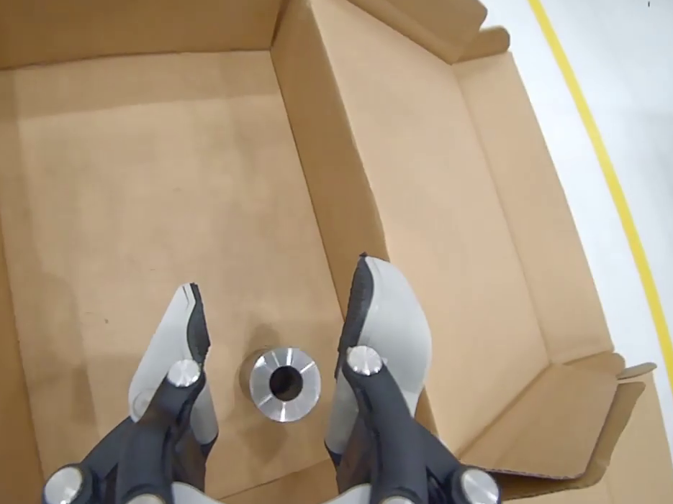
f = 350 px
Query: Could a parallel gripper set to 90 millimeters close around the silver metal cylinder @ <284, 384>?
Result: yes
